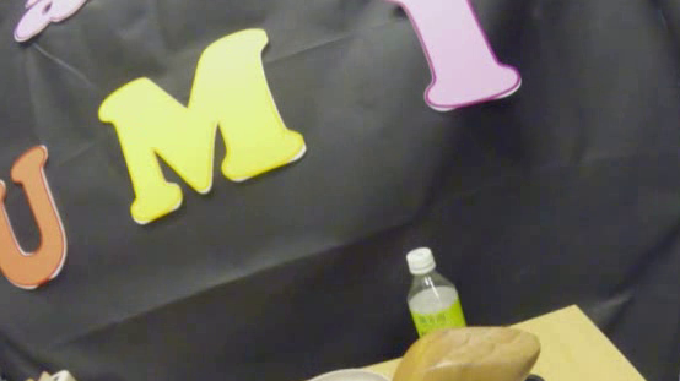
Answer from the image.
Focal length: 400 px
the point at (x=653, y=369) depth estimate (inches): 25.5
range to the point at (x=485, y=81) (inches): 25.3
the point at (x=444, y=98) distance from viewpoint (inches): 25.6
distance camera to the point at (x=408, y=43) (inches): 25.6
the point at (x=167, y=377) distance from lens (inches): 28.7
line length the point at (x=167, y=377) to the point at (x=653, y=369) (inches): 46.8
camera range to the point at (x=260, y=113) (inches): 27.2
